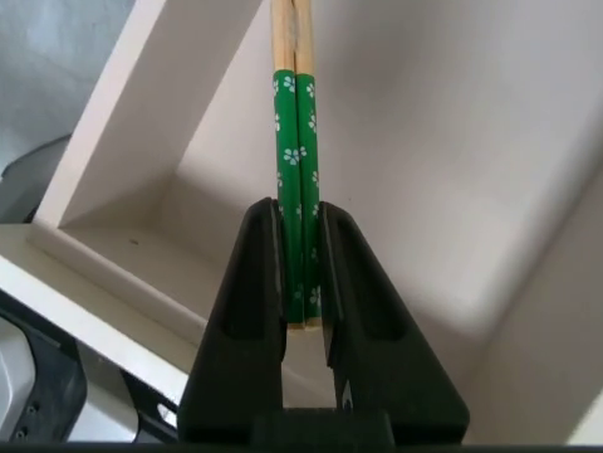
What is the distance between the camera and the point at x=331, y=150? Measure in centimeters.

37.5 centimeters

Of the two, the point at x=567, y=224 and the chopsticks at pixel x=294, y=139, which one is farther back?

the point at x=567, y=224

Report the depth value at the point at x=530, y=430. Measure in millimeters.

256 millimeters

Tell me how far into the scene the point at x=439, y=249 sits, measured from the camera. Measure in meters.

0.373 meters

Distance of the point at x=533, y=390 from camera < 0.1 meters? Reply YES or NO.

NO

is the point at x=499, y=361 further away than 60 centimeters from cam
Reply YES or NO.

NO

